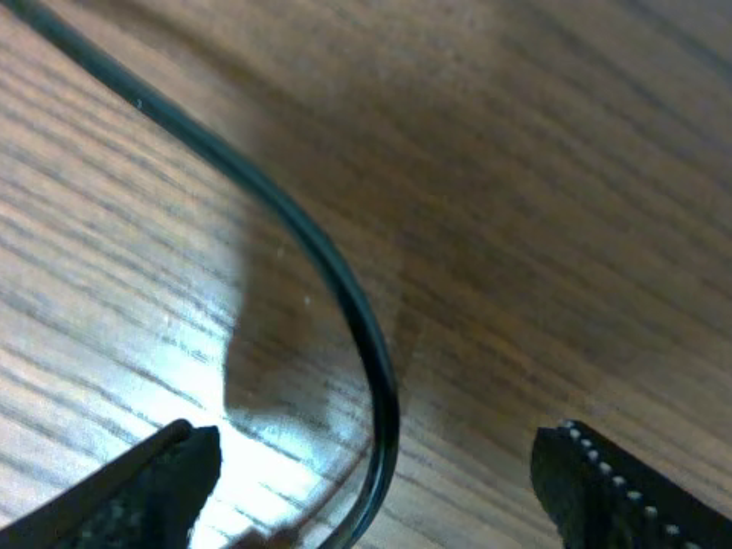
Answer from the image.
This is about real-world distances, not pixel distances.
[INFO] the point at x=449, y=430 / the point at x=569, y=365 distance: 3.0 cm
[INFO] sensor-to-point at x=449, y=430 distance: 10.9 cm
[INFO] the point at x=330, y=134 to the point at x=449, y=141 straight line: 2.4 cm
